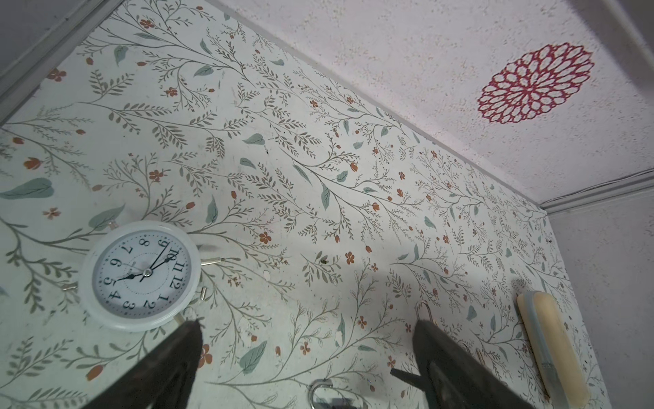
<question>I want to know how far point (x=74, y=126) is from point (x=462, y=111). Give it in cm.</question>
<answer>Approx. 68.6 centimetres.</answer>
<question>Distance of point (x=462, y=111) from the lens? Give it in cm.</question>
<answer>Approx. 53.5 centimetres.</answer>
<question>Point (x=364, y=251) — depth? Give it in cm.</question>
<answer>Approx. 34.6 centimetres.</answer>
